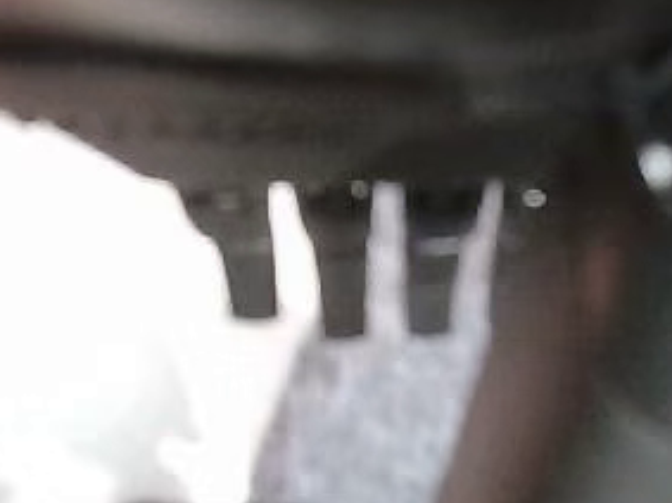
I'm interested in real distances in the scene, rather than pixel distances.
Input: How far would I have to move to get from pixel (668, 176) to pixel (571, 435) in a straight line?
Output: about 2.0 cm
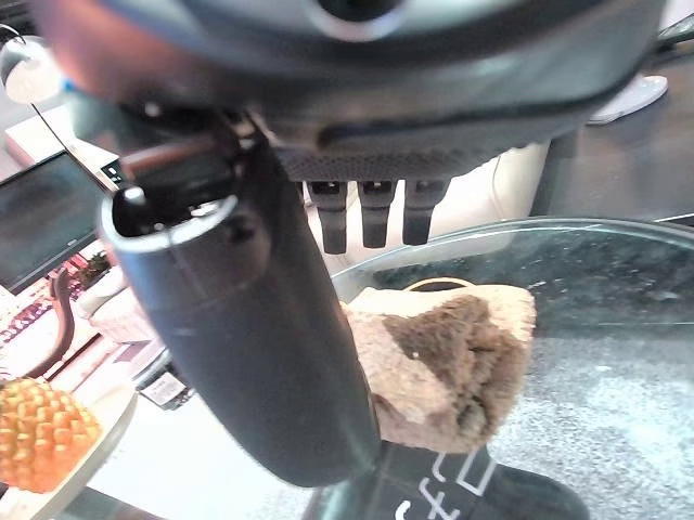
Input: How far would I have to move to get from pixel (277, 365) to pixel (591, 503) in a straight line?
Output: about 12.8 cm
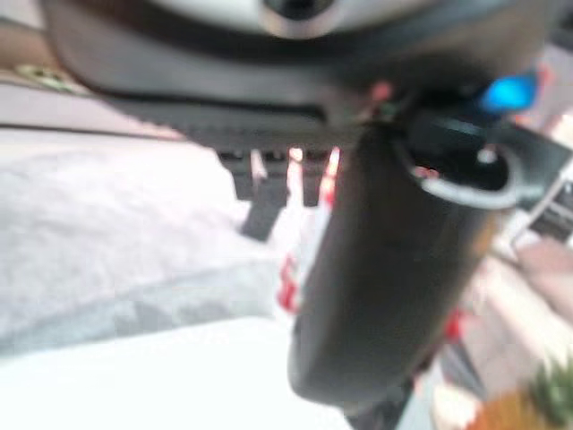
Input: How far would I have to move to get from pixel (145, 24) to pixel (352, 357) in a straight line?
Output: about 9.0 cm
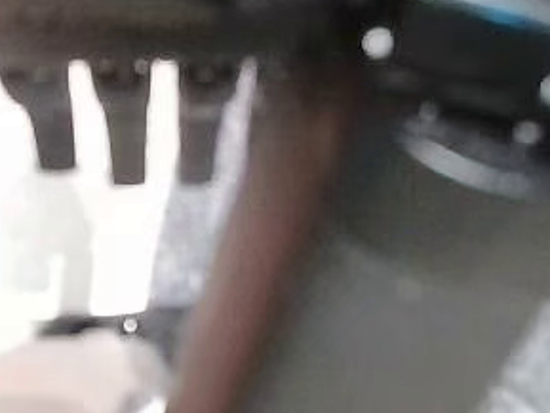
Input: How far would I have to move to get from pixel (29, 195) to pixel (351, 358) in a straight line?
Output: about 44.3 cm
